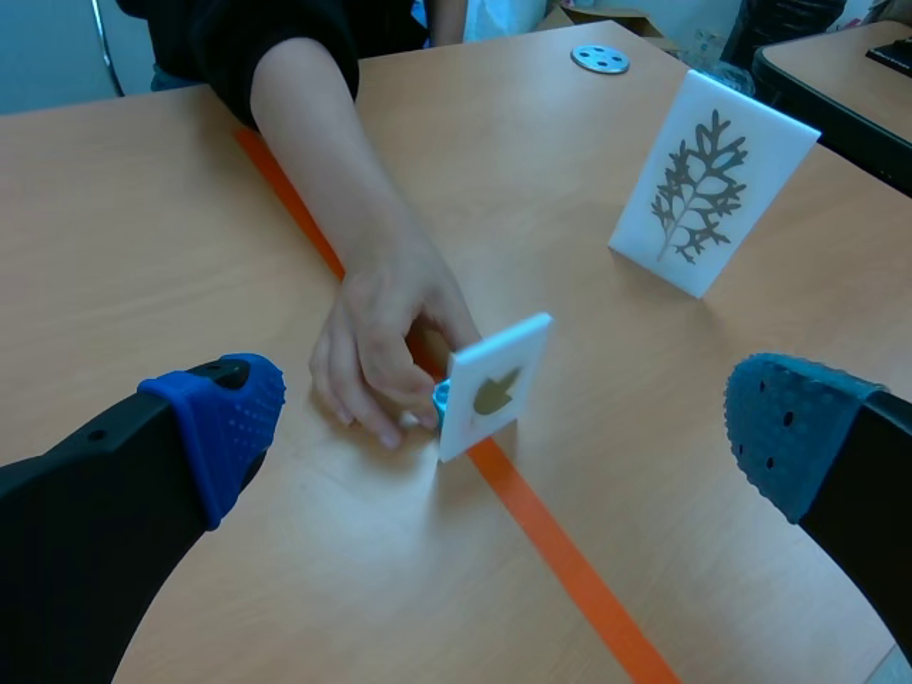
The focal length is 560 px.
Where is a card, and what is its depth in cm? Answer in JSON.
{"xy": [727, 150], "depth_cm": 38.5}
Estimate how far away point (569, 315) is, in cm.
42.9
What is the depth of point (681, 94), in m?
0.383
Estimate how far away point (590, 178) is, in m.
0.554
